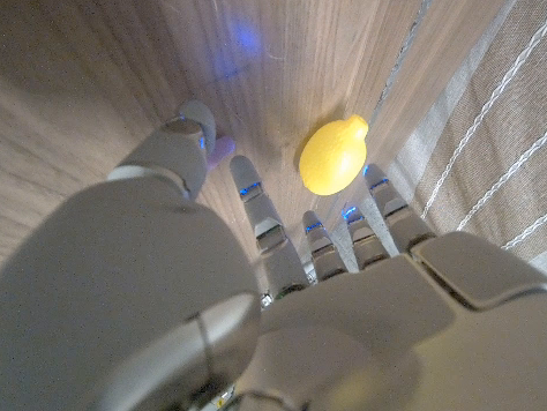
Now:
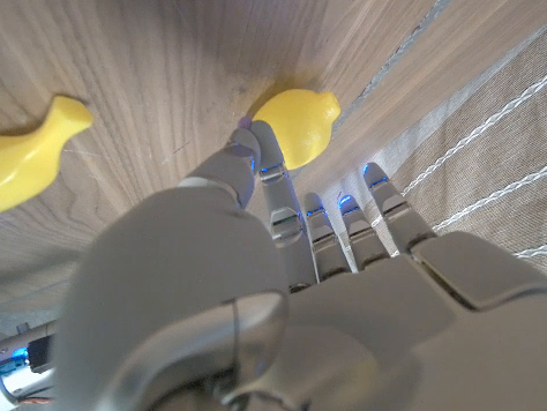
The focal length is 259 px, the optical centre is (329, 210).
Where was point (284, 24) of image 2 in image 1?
[306, 85]
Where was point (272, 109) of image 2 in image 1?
[310, 149]
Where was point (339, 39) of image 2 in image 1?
[350, 70]
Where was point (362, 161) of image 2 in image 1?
[399, 148]
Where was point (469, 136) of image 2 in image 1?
[501, 84]
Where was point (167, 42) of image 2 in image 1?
[233, 139]
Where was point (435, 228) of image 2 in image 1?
[495, 186]
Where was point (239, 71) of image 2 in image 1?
[281, 132]
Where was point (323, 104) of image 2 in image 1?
[352, 128]
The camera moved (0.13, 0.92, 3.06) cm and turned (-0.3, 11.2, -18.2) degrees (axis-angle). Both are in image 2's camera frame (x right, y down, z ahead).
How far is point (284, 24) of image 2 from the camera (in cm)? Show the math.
Match in image 1: (306, 85)
Lens distortion: small, but non-square pixels can throw off triangulation
Depth ≈ 15.0 cm
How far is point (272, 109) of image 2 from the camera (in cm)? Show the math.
Match in image 1: (310, 149)
Lens distortion: small, but non-square pixels can throw off triangulation
Depth ≈ 19.9 cm
